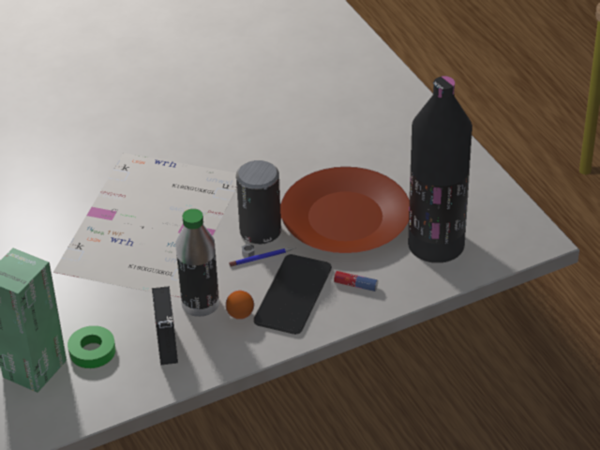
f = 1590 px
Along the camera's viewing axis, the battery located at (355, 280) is 8 feet out.
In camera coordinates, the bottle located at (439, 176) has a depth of 8 feet.
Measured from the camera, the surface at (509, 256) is 8 feet away.
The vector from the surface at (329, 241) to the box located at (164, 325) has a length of 1 foot.
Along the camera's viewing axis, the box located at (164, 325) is 7 feet out.
